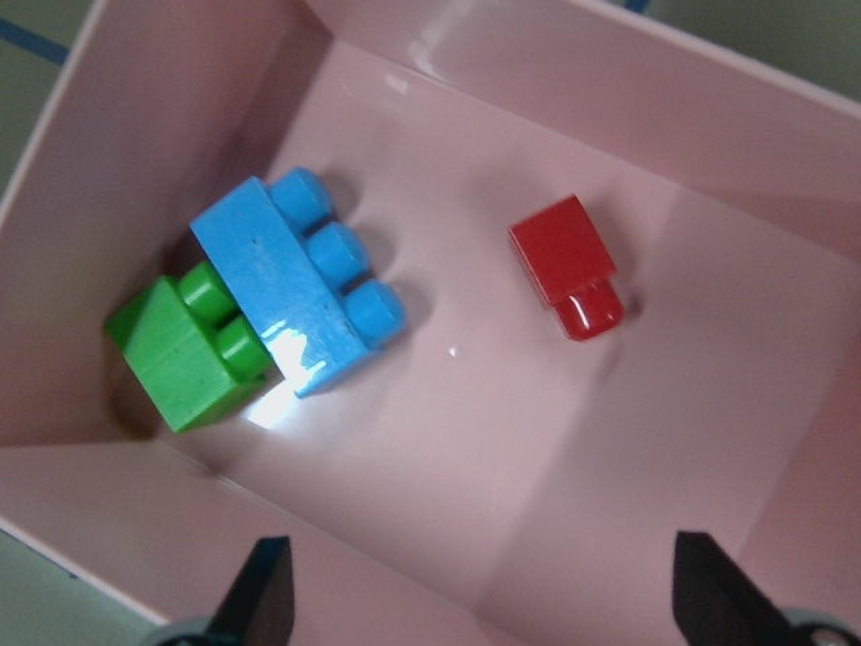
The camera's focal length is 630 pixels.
Query: In the left-right direction, how far is the green block @ (193, 350) from the fingers?
Result: 4.7 in left.
Query: Please estimate how far the blue block @ (288, 263) lies ahead of the gripper tips along its pointing axis.
Result: Roughly 4.9 in.
Query: Along the gripper's pointing direction, would the green block @ (193, 350) lie beyond a 2.2 in advance?
Result: Yep.
